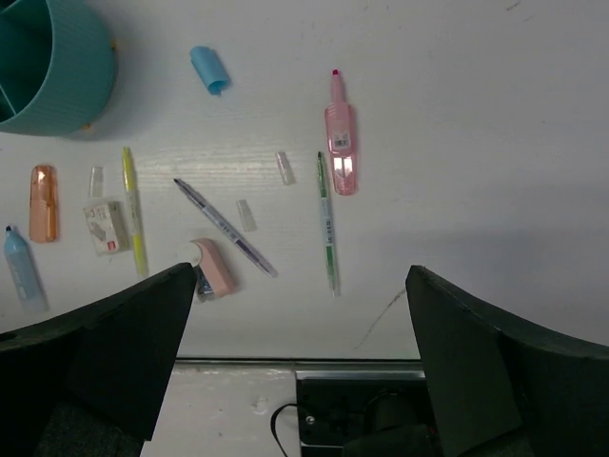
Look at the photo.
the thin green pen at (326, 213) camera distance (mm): 372
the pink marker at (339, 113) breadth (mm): 28
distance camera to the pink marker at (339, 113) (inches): 13.9
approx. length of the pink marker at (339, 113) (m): 0.120
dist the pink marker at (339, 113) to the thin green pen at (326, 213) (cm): 9.6
